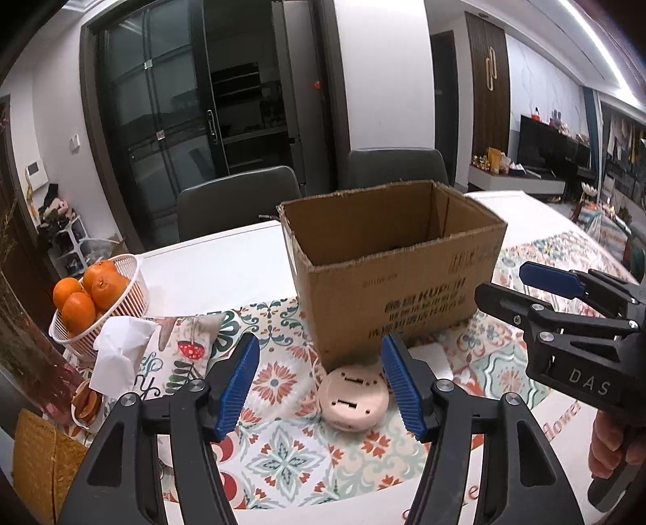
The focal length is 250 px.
Operator: If you measured straight from the spot at x=312, y=170 to the spot at x=180, y=267 with a ruler, what would you get in inches? Reply in plain English.
Robot: Measured in 3D, the distance from the spot at x=312, y=170 to the spot at x=180, y=267 is 50.0 inches.
Operator: Tell me by how much the spot at x=312, y=170 is farther from the camera than the spot at x=414, y=235. Give it in inches. Reply in plain English.
Robot: Relative to the camera, the spot at x=312, y=170 is deeper than the spot at x=414, y=235 by 46.1 inches.
Operator: Find the distance between the spot at x=266, y=434 and the spot at x=414, y=235. Give it in inches. Reply in plain English.
Robot: The direct distance between the spot at x=266, y=434 and the spot at x=414, y=235 works out to 13.2 inches.
Operator: Which is nearest the camera out of the spot at x=245, y=140 and the spot at x=180, y=267? Reply in plain English.
Robot: From the camera's viewpoint, the closer of the spot at x=245, y=140 and the spot at x=180, y=267 is the spot at x=180, y=267.
Operator: Depth-wise, how much farther is the spot at x=418, y=118 than the spot at x=266, y=434 in inches? Reply in plain English.
Robot: The distance from the camera to the spot at x=418, y=118 exceeds that to the spot at x=266, y=434 by 39.0 inches.
Operator: Please report the distance between the lens and the spot at x=479, y=371. Give it in inches. Reply in plain English.
Robot: In this image, the depth of the spot at x=479, y=371 is roughly 9.3 inches.
